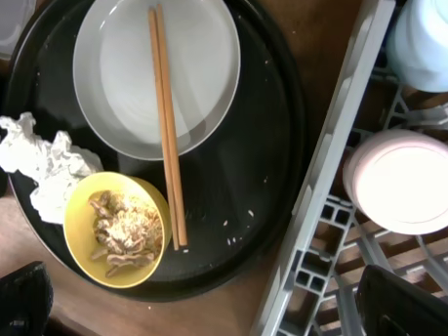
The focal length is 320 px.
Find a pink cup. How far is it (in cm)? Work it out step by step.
Position in the image: (406, 180)
Edges: (384, 228), (429, 137)
Size in pixels = √((429 - 384)² + (228 - 137)²) = 102 px
Actual size ≈ 5.8 cm
Distance = focal length · actual size / size in pixels = 320 · 5.8 / 102 = 18.2 cm
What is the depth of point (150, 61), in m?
0.335
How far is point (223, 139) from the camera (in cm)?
32.0
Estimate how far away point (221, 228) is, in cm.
33.0
